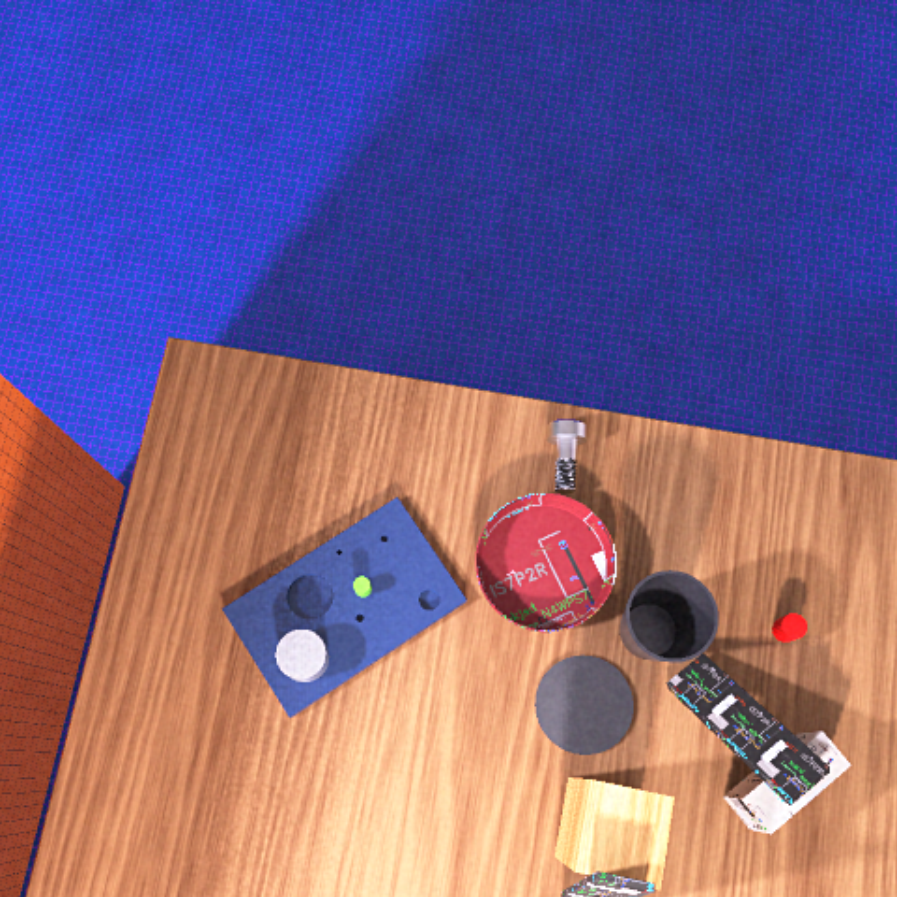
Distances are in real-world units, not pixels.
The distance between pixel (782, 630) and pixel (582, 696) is 19 cm.
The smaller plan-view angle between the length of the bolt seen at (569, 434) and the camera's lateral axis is 87°.
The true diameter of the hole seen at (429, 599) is 2 cm.
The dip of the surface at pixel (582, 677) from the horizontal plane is 0°.
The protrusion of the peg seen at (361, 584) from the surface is 2 cm.
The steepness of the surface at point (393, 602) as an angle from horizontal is 0°.
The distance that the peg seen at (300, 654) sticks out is 3 cm.
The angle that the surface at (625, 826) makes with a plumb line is 90°.
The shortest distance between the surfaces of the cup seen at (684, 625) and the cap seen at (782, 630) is 8 cm.
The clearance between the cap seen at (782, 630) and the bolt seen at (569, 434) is 22 cm.
